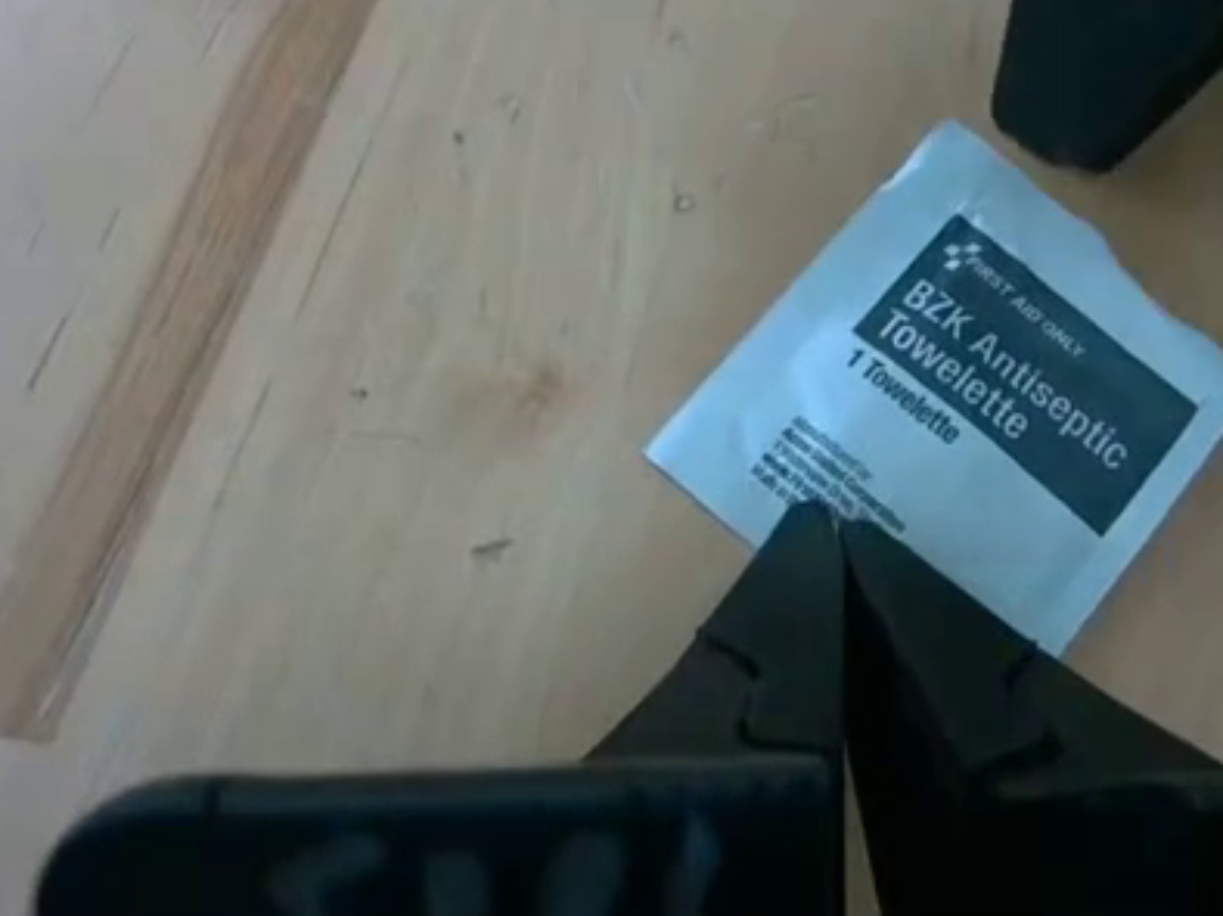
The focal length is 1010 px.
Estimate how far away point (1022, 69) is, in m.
0.120
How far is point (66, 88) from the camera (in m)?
0.114
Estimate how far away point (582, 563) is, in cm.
10.5
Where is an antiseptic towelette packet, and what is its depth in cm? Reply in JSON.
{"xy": [960, 411], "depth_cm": 11.2}
